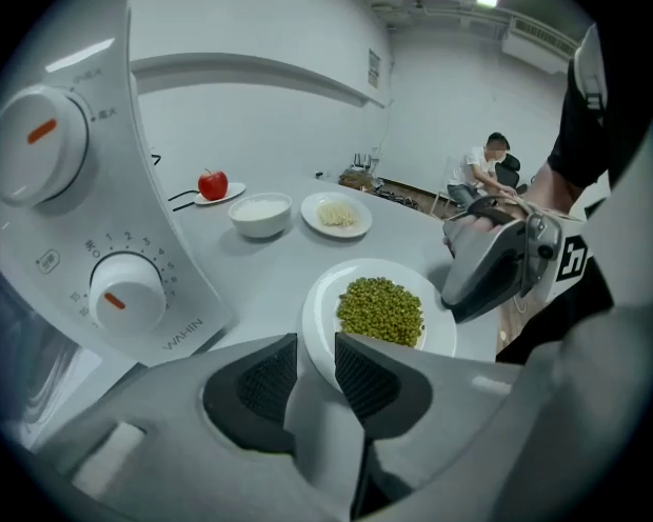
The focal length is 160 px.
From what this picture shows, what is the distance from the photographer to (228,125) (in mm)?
791

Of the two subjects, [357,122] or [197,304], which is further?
[357,122]

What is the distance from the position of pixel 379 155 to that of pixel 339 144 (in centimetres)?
131.7

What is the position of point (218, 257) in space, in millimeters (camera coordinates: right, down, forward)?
(-159, -5, 208)

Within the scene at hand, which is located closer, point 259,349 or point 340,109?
point 259,349

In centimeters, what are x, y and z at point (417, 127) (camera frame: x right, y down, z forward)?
(160.3, -229.7, 205.8)

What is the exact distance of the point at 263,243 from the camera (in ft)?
0.765

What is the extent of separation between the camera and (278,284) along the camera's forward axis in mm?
181

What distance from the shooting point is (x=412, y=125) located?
2.087 metres

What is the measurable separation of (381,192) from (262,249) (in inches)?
95.93

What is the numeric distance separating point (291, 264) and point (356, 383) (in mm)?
154

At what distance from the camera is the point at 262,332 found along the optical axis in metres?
0.139

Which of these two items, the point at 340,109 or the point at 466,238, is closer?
the point at 466,238

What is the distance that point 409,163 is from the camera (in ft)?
8.212

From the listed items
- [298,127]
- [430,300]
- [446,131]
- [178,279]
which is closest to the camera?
[178,279]

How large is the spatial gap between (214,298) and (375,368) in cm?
12.1

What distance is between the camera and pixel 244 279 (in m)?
0.182

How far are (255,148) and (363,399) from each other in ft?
4.976

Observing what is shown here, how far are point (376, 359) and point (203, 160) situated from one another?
1.334 m

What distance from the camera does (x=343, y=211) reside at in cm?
29.4

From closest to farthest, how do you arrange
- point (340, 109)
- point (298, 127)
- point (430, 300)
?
point (430, 300) < point (298, 127) < point (340, 109)

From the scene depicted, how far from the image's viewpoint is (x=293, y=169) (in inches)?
58.41

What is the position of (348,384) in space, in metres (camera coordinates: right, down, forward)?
(0.015, 0.083, 0.091)
